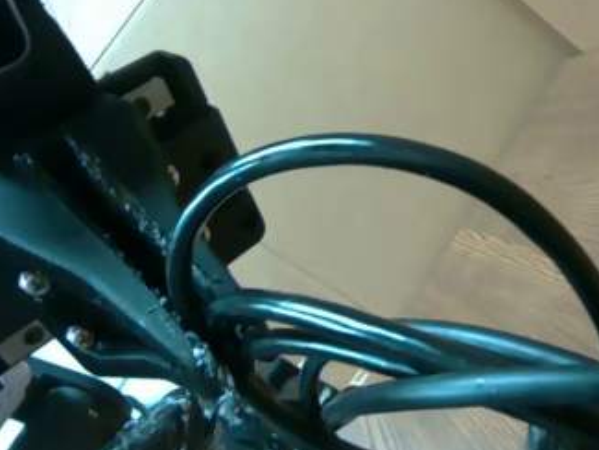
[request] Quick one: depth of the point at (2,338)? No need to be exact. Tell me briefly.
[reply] The point at (2,338) is at a depth of 18 centimeters.
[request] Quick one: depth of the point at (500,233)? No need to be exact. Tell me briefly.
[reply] The point at (500,233) is at a depth of 92 centimeters.
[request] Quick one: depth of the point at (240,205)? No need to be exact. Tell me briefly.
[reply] The point at (240,205) is at a depth of 20 centimeters.
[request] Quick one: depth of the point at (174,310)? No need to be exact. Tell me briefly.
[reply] The point at (174,310) is at a depth of 13 centimeters.
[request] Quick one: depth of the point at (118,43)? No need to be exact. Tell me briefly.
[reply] The point at (118,43) is at a depth of 100 centimeters.
